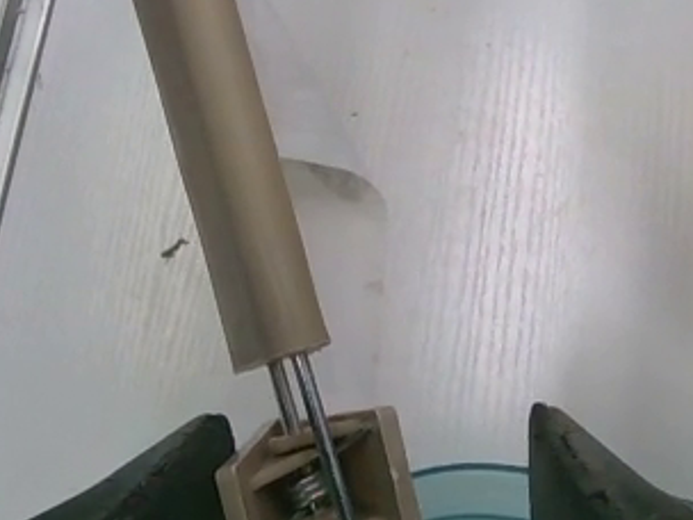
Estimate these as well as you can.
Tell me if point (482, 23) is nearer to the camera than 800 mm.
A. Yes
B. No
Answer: A
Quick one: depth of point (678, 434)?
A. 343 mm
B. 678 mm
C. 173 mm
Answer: A
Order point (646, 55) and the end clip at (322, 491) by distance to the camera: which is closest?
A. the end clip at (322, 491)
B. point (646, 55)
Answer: A
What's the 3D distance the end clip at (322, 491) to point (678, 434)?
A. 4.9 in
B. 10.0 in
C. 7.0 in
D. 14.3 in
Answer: B
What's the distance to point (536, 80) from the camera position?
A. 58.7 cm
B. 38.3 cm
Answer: B
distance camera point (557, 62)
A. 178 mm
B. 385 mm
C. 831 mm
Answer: B
